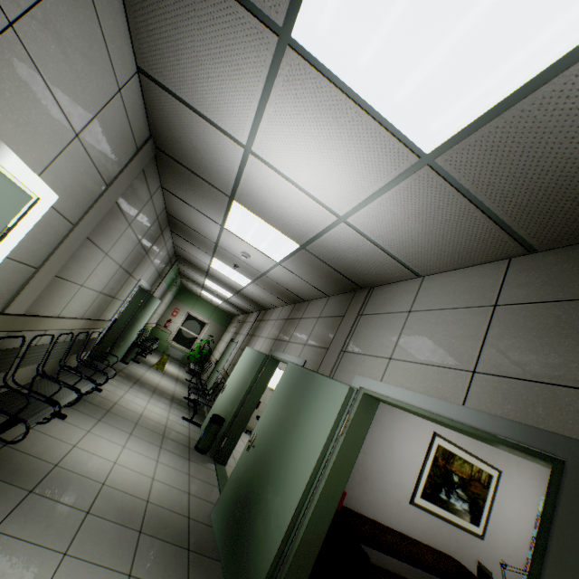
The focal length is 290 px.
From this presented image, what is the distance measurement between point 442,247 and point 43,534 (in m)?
3.75

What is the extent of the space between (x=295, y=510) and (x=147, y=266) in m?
5.26

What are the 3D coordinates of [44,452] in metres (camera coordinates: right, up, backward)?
(-2.56, -1.71, -3.03)

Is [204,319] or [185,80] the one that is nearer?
[185,80]

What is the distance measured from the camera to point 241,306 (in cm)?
1049

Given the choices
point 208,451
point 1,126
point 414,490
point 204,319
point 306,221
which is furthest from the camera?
point 204,319

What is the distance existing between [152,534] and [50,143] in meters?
3.39

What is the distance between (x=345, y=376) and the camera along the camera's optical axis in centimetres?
305

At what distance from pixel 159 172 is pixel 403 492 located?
16.3 feet

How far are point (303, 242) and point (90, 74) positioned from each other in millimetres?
2297

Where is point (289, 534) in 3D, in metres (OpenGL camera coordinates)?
(0.00, -2.00, -2.37)

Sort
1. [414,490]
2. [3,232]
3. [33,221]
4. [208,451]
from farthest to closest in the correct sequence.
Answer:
[208,451], [414,490], [33,221], [3,232]

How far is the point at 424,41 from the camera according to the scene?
1.21 meters

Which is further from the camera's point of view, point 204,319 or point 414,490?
point 204,319

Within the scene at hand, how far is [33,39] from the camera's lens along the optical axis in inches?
56.1

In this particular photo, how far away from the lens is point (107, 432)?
411 cm

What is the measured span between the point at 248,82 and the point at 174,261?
733 cm

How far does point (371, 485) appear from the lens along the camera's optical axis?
133 inches

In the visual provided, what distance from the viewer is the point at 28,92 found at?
156 centimetres

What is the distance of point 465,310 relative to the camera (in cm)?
215

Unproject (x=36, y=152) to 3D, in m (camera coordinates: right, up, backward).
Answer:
(-1.60, 0.87, -1.83)

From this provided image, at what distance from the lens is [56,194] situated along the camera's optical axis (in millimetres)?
2225

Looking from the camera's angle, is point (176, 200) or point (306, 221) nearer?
point (306, 221)
